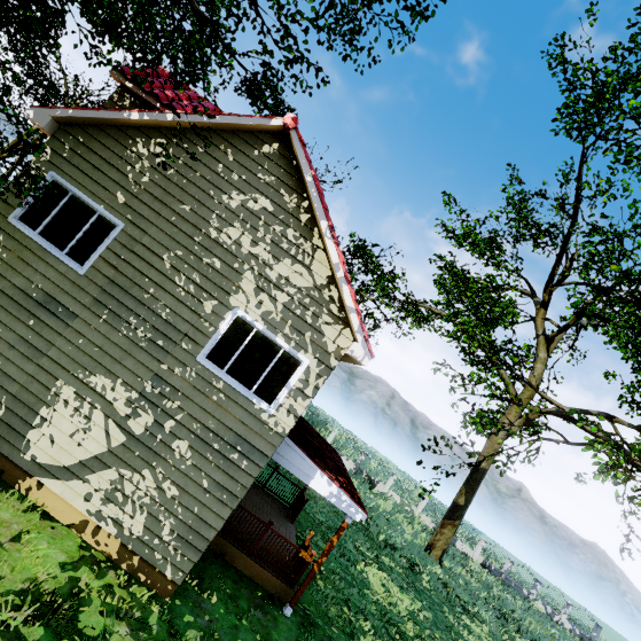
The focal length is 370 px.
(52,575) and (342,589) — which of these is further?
(342,589)

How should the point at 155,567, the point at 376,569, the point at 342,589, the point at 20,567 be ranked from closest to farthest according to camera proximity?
the point at 20,567 → the point at 155,567 → the point at 342,589 → the point at 376,569

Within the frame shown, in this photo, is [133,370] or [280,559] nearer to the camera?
[133,370]

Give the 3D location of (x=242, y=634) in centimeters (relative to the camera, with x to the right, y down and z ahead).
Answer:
(-167, 667, 793)

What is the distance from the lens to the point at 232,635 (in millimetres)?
7712

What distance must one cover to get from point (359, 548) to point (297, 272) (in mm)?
14957

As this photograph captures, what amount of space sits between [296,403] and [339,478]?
13.7 ft

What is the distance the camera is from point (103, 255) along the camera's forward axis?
306 inches

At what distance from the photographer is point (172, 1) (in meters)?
6.25

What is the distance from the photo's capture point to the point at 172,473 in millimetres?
7545

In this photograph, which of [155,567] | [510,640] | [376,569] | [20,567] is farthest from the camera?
[510,640]

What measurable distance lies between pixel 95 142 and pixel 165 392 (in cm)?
571

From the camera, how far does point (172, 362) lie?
25.3ft

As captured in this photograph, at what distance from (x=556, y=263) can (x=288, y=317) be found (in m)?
25.8

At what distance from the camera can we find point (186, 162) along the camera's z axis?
8066 millimetres

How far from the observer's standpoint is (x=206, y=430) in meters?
7.67

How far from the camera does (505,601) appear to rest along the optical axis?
25817 millimetres

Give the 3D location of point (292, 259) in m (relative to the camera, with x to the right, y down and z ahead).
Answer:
(-0.62, -1.36, 8.10)

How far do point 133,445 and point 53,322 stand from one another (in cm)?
307

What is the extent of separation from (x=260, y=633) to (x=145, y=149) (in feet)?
36.4

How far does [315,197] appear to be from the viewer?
7982 mm

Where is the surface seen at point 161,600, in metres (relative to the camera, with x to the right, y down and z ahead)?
(-3.15, 5.50, 7.29)

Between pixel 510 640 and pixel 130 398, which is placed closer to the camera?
pixel 130 398
